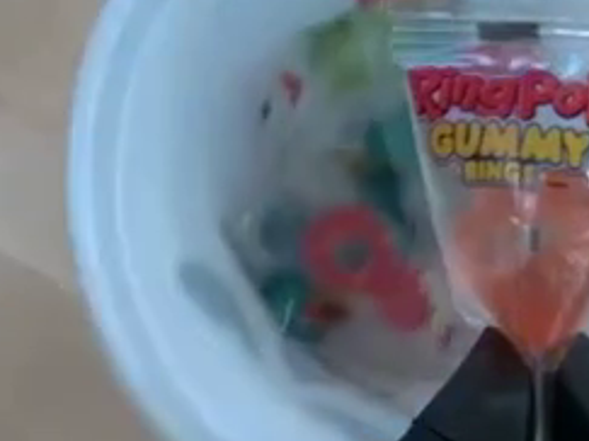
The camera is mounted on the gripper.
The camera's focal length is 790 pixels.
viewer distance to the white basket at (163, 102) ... 17.0 cm
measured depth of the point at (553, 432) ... 8.3 cm
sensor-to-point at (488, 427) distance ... 7.1 cm
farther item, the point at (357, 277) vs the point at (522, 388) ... The point at (357, 277)
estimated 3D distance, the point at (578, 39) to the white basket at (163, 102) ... 9.8 cm
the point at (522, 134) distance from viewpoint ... 9.4 cm
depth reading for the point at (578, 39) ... 9.4 cm
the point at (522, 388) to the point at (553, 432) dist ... 0.8 cm
